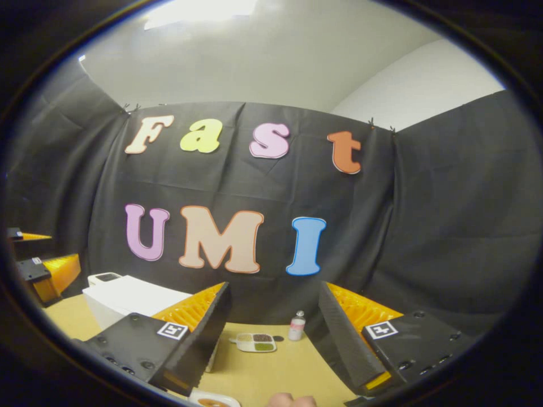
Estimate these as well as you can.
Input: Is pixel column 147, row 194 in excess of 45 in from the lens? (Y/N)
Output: N
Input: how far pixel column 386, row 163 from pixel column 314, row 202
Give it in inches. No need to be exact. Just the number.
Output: 20
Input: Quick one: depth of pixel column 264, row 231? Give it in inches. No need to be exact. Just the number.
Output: 30
